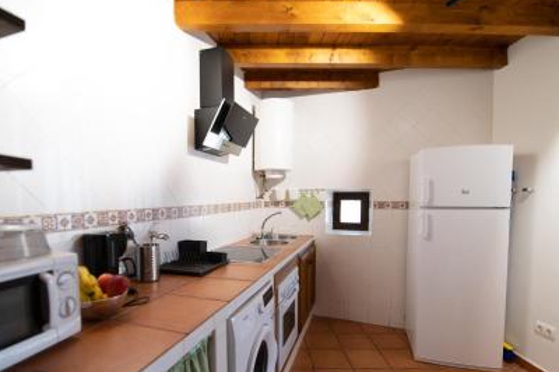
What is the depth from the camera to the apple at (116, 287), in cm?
100.3
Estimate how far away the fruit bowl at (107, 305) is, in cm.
90.9
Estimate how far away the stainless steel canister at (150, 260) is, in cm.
135.1
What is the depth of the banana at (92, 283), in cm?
92.5
